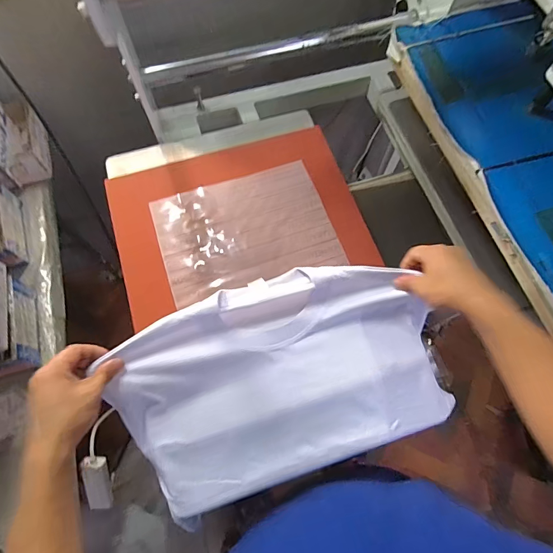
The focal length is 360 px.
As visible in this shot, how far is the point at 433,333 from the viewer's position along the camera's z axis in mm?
1437

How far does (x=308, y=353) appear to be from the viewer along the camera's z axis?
0.527 meters

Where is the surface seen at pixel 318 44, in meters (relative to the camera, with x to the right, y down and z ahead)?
(0.092, -0.508, 0.793)

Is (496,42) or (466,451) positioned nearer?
(496,42)

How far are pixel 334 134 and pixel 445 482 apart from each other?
129.2cm

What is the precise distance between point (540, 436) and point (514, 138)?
437 mm

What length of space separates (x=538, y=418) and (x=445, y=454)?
112.5 centimetres

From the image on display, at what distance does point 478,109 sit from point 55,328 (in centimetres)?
83.7

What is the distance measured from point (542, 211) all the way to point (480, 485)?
3.924ft

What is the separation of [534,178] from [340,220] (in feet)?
0.906

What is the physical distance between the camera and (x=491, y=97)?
0.567m

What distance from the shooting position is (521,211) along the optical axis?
0.483 metres

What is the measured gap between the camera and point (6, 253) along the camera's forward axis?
664 mm

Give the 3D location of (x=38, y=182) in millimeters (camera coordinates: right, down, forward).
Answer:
(-506, -201, 771)

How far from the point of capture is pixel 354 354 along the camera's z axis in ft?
1.743

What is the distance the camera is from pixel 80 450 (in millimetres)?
675

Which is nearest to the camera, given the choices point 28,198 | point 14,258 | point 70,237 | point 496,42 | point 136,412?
point 136,412

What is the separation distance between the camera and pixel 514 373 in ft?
1.259

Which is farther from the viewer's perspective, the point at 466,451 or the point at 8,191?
the point at 466,451

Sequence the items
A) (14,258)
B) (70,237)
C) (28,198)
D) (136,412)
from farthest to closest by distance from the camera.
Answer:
(70,237)
(28,198)
(14,258)
(136,412)

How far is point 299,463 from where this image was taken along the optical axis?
490mm

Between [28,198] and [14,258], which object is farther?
[28,198]

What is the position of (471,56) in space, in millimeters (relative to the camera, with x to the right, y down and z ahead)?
(308, -348, 573)
